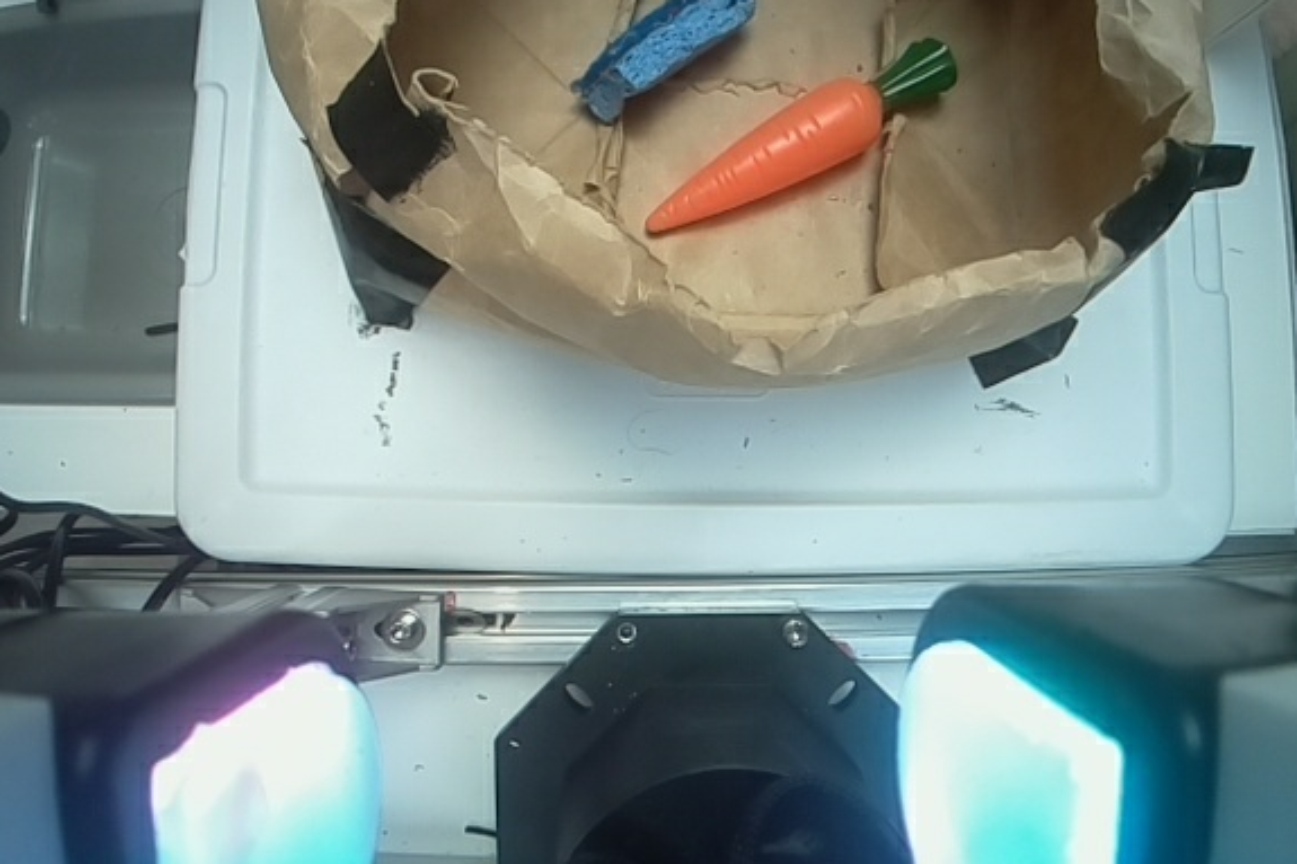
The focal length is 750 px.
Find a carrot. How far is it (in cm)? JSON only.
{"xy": [786, 152], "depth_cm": 26.7}
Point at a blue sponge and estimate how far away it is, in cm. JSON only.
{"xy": [664, 41], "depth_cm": 25.8}
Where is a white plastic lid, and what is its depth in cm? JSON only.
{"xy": [691, 452], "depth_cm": 28.0}
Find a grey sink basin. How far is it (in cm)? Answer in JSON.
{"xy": [48, 226], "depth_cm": 32.4}
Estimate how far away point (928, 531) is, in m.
0.28
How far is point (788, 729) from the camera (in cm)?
22.6
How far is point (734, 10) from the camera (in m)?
0.27
